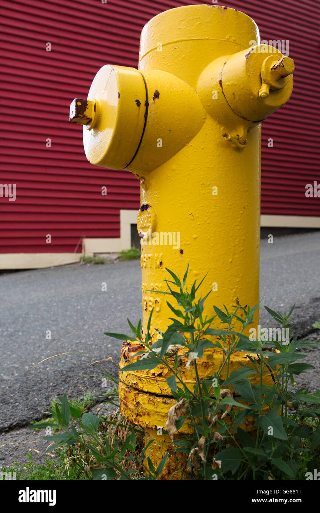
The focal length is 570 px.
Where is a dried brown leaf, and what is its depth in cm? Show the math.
Location: (174, 416)
Edge pixels: (169, 435), (183, 398)
Size in the image = sqrt((183 - 169)^2 + (435 - 398)^2) = 40 px
Actual size: about 6.0 cm
Distance = focal length * actual size / size in the image = 570 * 6.0 / 40 = 85.5 cm
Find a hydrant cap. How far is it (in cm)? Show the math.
Location: (198, 27)
Edge pixels: (142, 30), (255, 24)
Size in the image = sqrt((255 - 142)^2 + (30 - 24)^2) = 113 px
Actual size: about 21.3 cm
Distance = focal length * actual size / size in the image = 570 * 21.3 / 113 = 107.4 cm
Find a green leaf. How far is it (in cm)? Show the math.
Location: (284, 358)
Edge pixels: (267, 360), (306, 355)
Size in the image = sqrt((306 - 267)^2 + (360 - 355)^2) = 39 px
Actual size: about 5.8 cm
Distance = focal length * actual size / size in the image = 570 * 5.8 / 39 = 84.8 cm
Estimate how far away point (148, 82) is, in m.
1.024
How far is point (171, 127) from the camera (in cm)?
103.3
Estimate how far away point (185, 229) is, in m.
1.046
